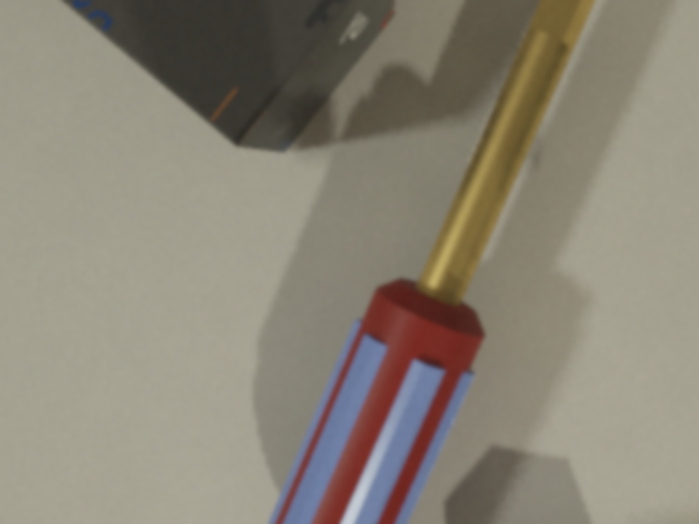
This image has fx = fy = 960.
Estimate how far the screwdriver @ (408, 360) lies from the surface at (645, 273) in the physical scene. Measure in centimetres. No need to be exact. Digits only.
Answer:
5
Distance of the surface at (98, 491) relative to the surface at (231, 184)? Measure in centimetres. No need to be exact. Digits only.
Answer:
7
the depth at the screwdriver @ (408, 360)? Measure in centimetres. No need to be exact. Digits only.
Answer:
16
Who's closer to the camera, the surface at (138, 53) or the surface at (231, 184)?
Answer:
surface at (138, 53)
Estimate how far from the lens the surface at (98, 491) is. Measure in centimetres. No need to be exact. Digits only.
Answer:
20
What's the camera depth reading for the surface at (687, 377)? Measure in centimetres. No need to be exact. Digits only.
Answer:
17
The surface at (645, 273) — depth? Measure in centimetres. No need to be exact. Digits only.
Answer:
17
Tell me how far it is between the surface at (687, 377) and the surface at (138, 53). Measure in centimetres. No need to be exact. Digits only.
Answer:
11
